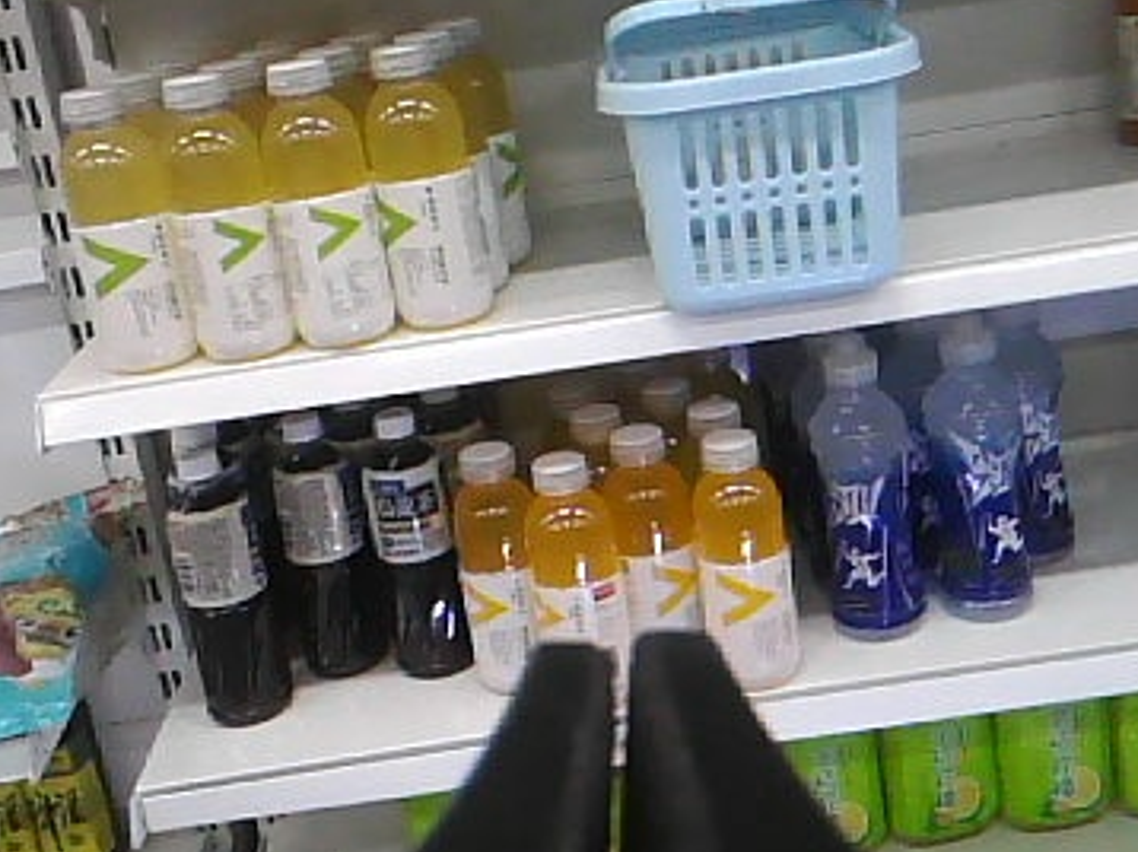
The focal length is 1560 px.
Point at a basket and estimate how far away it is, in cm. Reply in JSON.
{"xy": [751, 96], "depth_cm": 91.4}
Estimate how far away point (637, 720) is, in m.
0.103
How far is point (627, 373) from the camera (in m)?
1.227
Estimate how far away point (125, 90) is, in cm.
102.0
